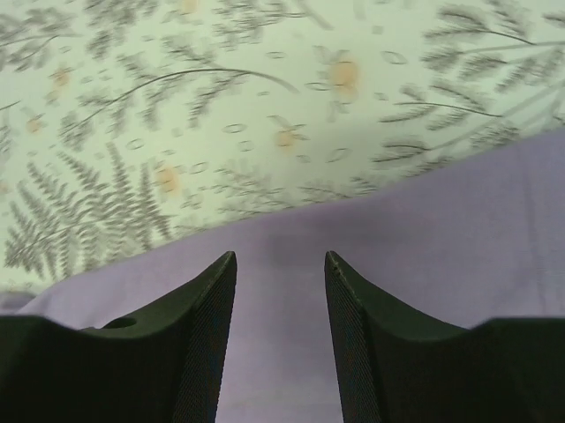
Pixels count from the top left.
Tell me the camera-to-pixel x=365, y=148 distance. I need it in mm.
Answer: 170 mm.
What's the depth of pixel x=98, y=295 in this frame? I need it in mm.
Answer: 230 mm.
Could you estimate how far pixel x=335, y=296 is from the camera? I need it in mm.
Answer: 118 mm.
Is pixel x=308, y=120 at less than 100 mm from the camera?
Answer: Nope.
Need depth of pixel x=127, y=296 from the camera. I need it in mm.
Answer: 224 mm.
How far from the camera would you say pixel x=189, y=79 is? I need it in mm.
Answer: 191 mm.
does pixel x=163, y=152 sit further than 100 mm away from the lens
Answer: Yep.
